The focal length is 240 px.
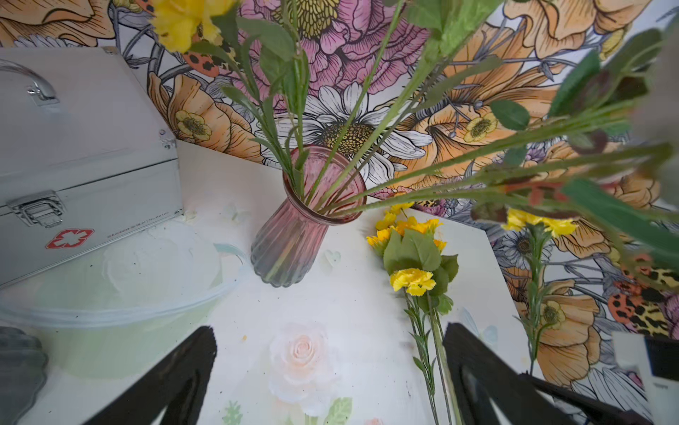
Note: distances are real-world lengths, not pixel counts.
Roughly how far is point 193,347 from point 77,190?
265 mm

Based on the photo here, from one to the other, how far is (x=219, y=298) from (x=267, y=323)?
79 millimetres

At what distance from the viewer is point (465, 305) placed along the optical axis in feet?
1.787

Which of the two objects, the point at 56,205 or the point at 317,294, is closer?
the point at 56,205

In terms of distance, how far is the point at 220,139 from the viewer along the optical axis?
46.4 cm

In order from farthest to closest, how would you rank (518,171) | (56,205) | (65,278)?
(65,278), (56,205), (518,171)

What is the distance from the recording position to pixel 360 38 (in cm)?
33.5

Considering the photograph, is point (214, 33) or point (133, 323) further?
point (133, 323)

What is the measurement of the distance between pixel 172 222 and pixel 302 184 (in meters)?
0.265

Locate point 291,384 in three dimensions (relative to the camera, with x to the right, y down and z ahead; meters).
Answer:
(-0.057, 0.234, 0.334)

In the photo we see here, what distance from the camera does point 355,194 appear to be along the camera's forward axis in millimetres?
276

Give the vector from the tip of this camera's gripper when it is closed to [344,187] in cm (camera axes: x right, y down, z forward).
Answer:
(1.4, -7.1, 18.5)

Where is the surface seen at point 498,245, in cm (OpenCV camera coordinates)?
(51.8, 11.7, 74.3)

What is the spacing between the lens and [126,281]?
316 mm

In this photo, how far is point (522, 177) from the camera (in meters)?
0.133

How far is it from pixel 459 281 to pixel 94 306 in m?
0.665

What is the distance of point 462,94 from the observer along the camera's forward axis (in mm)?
404

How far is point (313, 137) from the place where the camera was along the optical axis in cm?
46.5

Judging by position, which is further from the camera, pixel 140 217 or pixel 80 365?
pixel 140 217

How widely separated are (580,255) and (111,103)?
908mm

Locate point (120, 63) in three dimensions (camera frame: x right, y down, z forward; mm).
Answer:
(-261, -164, 293)

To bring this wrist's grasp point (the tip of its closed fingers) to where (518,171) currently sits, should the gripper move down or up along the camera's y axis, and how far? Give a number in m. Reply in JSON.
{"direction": "up", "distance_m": 0.069}

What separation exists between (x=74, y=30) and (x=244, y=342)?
0.454 m

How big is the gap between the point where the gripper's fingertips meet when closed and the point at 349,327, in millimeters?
346

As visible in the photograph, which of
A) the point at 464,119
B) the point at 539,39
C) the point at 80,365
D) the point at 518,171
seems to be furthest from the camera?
the point at 464,119

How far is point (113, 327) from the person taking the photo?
289mm

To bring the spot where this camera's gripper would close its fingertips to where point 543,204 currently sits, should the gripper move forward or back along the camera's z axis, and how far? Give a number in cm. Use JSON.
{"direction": "forward", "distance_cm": 2.0}
